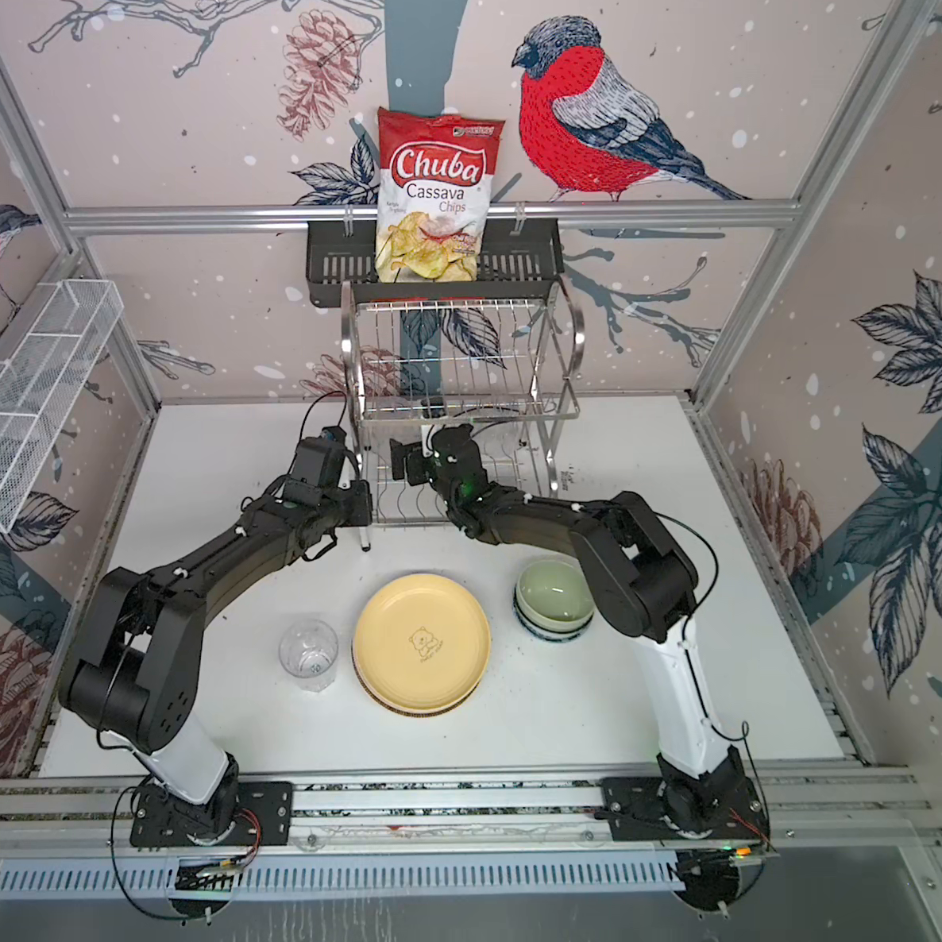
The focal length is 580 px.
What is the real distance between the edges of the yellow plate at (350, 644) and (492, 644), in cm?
20.8
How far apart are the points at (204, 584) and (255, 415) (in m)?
0.758
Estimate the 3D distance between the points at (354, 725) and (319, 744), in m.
0.054
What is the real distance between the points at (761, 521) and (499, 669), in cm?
60.5
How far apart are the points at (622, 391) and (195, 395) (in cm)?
94.3
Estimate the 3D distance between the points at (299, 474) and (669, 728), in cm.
51.6
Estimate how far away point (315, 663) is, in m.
0.872
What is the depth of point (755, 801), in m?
0.747
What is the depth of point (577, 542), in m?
0.591
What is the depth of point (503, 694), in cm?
85.0
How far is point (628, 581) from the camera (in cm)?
57.4
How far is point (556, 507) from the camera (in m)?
0.681
